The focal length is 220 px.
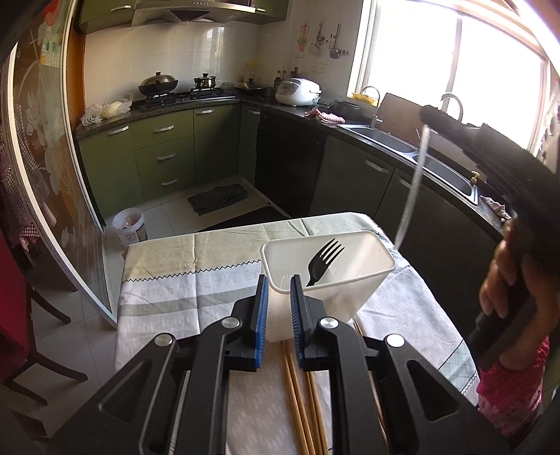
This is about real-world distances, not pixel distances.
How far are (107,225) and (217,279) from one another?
5.183 feet

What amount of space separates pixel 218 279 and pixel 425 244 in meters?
0.871

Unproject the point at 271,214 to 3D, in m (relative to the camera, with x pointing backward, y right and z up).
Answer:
(-1.643, -0.055, 0.112)

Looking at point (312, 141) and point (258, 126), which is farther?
point (258, 126)

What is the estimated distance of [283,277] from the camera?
23.8cm

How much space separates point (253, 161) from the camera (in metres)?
1.638

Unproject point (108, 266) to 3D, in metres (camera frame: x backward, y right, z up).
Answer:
(-1.066, -1.101, -0.238)

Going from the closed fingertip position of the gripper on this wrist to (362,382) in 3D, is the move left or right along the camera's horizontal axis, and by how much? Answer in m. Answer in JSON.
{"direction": "right", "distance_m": 0.025}

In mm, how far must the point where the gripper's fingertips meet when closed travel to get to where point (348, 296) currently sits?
126

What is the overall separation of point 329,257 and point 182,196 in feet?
5.585

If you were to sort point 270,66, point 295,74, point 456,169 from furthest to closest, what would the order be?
point 270,66 → point 295,74 → point 456,169

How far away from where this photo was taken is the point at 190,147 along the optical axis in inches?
57.50

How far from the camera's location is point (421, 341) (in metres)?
0.288

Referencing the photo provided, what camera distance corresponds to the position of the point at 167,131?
4.145 ft

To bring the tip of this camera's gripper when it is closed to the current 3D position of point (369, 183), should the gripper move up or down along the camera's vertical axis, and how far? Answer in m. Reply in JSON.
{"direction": "up", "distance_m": 0.251}

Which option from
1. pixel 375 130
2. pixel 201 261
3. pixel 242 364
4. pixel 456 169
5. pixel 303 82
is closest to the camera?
pixel 242 364

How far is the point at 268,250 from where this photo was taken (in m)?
0.219

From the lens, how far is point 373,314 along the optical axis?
0.332m

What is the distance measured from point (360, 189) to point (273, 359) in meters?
0.913

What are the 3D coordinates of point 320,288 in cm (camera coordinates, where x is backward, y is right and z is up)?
(-18.5, 3.7, -5.3)

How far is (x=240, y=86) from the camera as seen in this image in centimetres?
148.8

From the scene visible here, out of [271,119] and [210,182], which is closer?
[271,119]

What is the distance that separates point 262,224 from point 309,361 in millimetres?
420

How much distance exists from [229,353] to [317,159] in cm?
116.9

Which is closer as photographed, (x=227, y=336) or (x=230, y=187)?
(x=227, y=336)

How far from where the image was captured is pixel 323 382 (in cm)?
24.1

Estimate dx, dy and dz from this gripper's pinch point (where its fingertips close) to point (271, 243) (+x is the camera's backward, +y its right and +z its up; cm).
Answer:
(-8.8, -0.6, 2.1)
